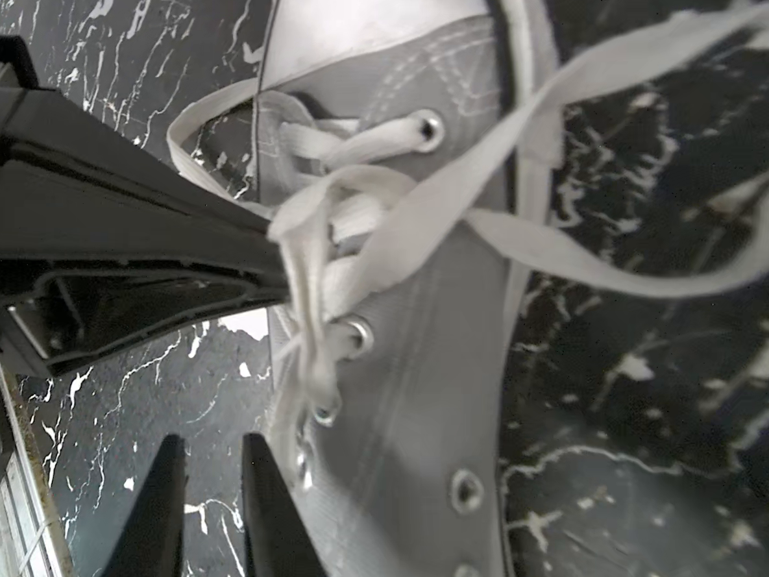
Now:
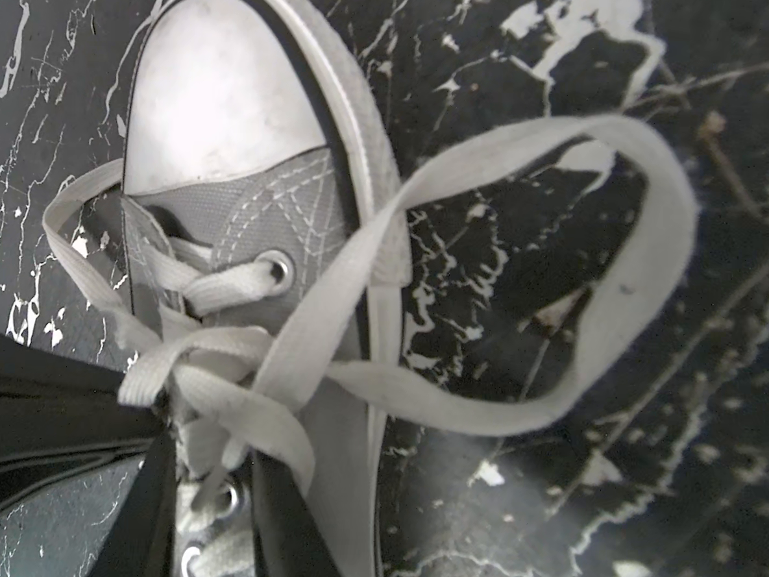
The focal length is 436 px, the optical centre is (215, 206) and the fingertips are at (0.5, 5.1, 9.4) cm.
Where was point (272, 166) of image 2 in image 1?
[431, 31]
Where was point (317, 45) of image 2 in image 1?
out of view
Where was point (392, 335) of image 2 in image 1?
[540, 210]
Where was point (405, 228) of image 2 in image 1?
[558, 116]
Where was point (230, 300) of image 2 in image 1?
[378, 153]
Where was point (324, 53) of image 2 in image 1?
out of view
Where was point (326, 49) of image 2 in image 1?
out of view
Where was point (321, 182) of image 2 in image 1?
[481, 47]
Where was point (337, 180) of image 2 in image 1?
[497, 49]
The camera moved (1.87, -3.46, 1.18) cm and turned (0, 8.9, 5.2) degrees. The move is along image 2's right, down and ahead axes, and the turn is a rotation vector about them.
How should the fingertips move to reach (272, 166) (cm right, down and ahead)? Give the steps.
Match in image 1: (431, 31)
Lens distortion: small
With the camera's turn undone = (431, 31) rotated by (0, -8.9, -5.2) degrees = (337, 26)
Parallax in y = 26 - 166 = -140 px
Pixels from centre = 26 - 206 = -180 px
Depth = (focal length * move down - pixels from centre * move ahead) / parallax = (436 * (-3.46) - (-180) * 1.18) / (-140) = (-1508.56 - (-212.4)) / (-140) = -1296.16 / (-140) = 9.3 cm
Right of the camera = (x - centre x) * depth / focal length = (272 - 215) * 9.3 / 436 = 1.2 cm
Down from the camera = (y - centre y) * depth / focal length = (166 - 206) * 9.3 / 436 = -0.9 cm
From the fingertips = (right, down, depth) - fingertips = (1.2, -0.9, 9.3) - (0.5, 5.1, 9.4) = (0.7, -6.0, -0.1) cm
Is that point where the fingertips would close? no
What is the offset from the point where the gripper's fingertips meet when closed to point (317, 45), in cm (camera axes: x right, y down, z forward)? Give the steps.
Match in image 1: out of view, so can't triangulate
Depth: about 10.3 cm
Right of the camera: about 2.4 cm
Down from the camera: about -3.6 cm
From the fingertips = (right, down, depth) - fingertips = (2.4, -3.6, 10.3) - (0.5, 5.1, 9.4) = (1.9, -8.7, 0.9) cm
Is that point where the fingertips would close? no
